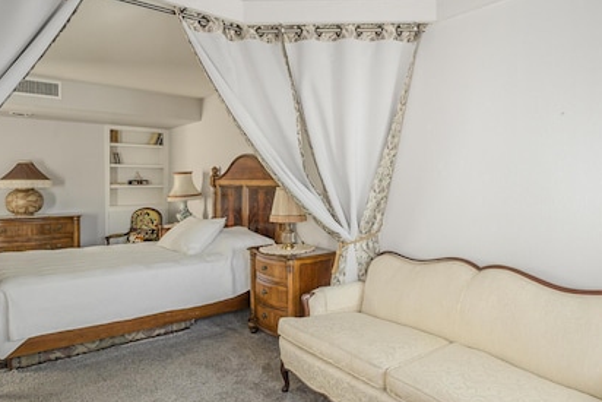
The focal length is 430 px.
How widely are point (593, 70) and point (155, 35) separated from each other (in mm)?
3060

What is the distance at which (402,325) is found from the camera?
2.54m

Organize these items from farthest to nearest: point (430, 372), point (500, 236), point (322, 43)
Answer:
point (322, 43), point (500, 236), point (430, 372)

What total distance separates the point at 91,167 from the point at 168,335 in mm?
3498

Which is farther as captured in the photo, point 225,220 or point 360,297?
point 225,220

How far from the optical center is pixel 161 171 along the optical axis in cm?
694

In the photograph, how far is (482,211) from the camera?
8.02 ft

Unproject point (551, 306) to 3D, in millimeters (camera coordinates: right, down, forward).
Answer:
(1176, 495, 1882)

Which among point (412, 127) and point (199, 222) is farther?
point (199, 222)

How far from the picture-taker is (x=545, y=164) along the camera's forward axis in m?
2.10

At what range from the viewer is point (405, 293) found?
2585 mm

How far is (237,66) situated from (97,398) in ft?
7.20

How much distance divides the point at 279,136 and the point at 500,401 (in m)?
2.01

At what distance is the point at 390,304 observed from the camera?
8.69 ft

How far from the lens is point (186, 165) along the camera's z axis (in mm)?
6362

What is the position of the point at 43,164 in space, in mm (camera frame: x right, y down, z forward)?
(-3292, -497, 6147)

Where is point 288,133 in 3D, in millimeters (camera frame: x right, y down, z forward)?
(-69, -457, 2915)

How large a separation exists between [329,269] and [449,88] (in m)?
1.72

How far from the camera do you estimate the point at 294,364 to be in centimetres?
261

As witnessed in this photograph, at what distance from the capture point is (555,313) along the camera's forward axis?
185 centimetres

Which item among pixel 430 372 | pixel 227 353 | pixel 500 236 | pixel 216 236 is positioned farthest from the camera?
pixel 216 236

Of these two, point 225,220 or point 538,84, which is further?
point 225,220

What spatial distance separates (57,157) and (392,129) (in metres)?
5.05
